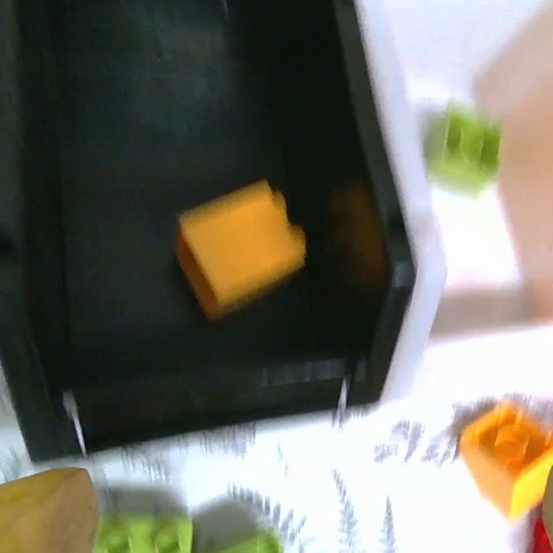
Splitting the image with a vertical line between the orange-yellow brick at x=238, y=249 and the green brick at x=464, y=148, is the green brick at x=464, y=148 in the right or left part?
A. left B. right
B
When the orange-yellow brick at x=238, y=249 is spotted before the green brick at x=464, y=148 during a straight side-to-side glance across the photo, toward which side, left or right, is the glance moving?
A. left B. right
B
